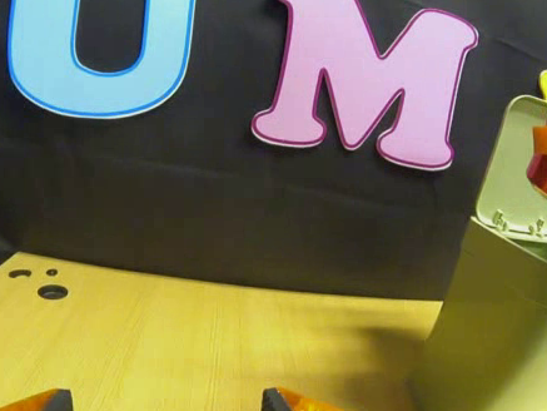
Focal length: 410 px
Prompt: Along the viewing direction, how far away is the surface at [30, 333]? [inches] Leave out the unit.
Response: 18.6

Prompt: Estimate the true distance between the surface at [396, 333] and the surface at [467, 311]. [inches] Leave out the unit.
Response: 11.6

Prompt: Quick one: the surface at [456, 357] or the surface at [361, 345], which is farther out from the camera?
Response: surface at [361, 345]

